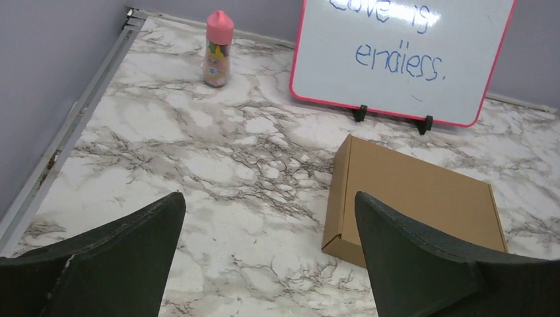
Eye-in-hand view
Tell me whether the jaws would still fall short of the box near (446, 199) once pushed 0.2 m along their axis. Return a boolean. -> false
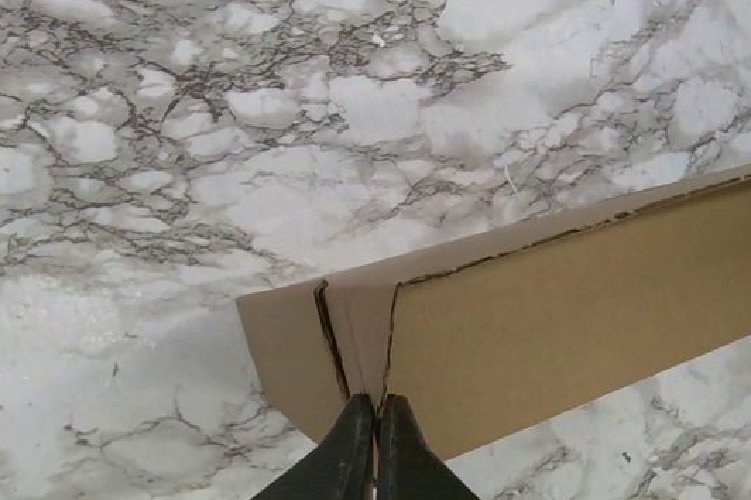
Tell me whether the jaws would still fall short of the box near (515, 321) once pushed 0.07 m along their axis. Return a boolean. -> false
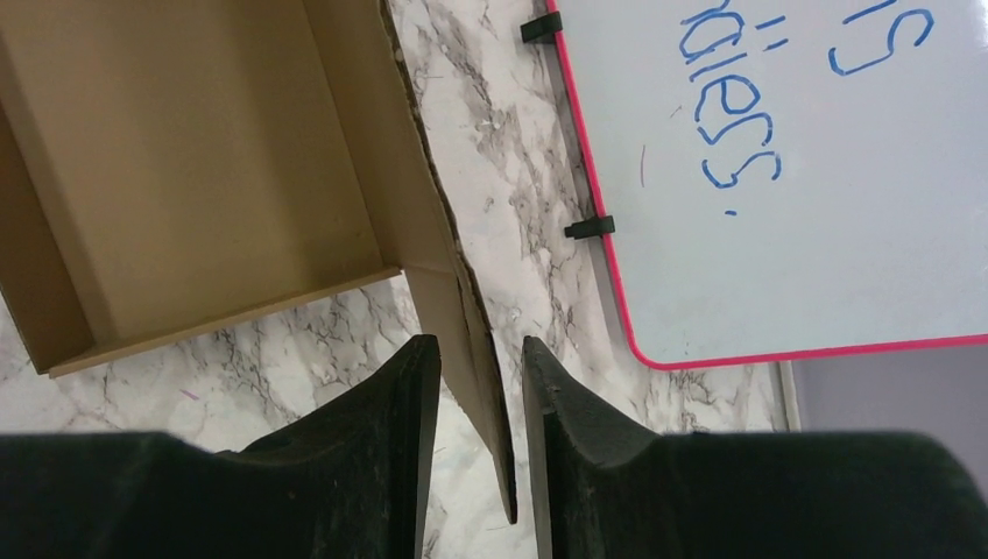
Tell me whether the jaws would still fall short of the box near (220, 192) once pushed 0.071 m along their axis. Return a boolean. -> true
